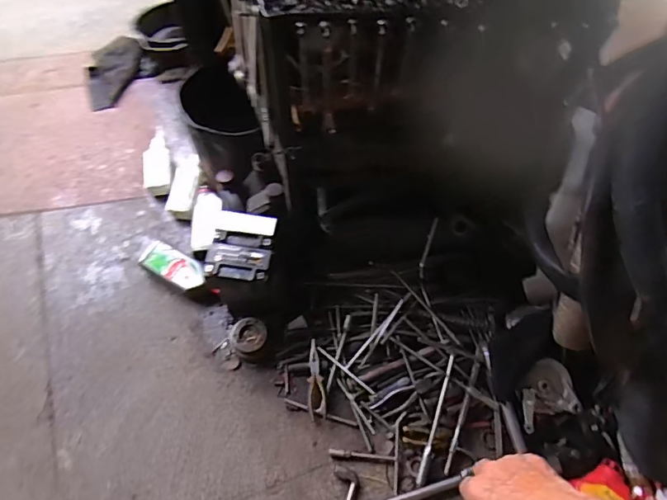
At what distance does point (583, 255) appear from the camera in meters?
0.802

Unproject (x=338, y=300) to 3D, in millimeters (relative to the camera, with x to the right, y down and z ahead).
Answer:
(12, 138, 1307)

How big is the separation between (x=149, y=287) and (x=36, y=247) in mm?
387

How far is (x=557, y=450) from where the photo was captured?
112.0 centimetres

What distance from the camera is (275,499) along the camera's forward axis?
3.618ft

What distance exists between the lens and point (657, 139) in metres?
0.723

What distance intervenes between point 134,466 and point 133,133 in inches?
42.75

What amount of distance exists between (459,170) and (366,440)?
670mm

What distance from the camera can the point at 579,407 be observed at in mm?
1167

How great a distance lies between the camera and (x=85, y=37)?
2058mm

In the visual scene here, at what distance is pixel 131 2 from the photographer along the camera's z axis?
211.3cm

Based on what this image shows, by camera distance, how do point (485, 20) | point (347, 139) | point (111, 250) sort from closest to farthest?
point (485, 20), point (347, 139), point (111, 250)

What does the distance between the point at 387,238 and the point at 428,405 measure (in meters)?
0.423

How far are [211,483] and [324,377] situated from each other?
35.5 cm

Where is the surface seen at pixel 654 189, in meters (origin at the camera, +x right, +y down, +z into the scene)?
(0.479, -0.091, 0.716)

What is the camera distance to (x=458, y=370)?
1204 mm

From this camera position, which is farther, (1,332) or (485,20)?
(1,332)

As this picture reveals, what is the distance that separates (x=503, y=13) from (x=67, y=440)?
52.30 inches

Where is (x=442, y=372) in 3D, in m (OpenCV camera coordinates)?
(0.265, 0.299, 1.170)

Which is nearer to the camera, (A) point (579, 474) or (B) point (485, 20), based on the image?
(B) point (485, 20)

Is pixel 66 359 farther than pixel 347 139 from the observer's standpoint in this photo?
Yes

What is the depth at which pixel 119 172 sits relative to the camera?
5.084 ft

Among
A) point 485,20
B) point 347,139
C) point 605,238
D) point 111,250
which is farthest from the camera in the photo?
point 111,250
